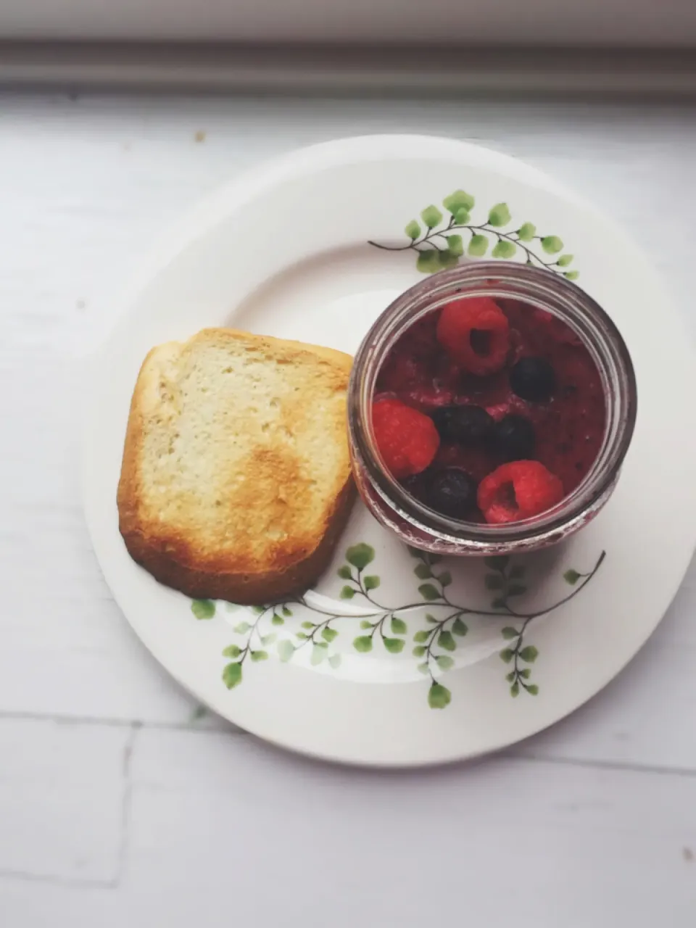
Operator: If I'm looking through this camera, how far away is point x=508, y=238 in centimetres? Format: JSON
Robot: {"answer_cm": 45.2}
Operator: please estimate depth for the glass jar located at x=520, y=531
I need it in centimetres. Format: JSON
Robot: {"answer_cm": 38.9}
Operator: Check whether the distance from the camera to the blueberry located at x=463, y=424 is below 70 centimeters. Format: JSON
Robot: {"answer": true}
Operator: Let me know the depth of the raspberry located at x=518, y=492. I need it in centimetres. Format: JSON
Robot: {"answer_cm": 39.0}
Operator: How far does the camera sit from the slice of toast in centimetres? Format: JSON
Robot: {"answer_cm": 44.8}
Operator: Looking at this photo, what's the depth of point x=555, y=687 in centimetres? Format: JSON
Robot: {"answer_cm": 43.7}
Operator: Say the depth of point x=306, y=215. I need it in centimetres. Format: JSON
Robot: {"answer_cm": 45.6}
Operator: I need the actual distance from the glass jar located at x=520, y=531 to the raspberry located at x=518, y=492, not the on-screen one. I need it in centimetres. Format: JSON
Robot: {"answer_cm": 1.1}
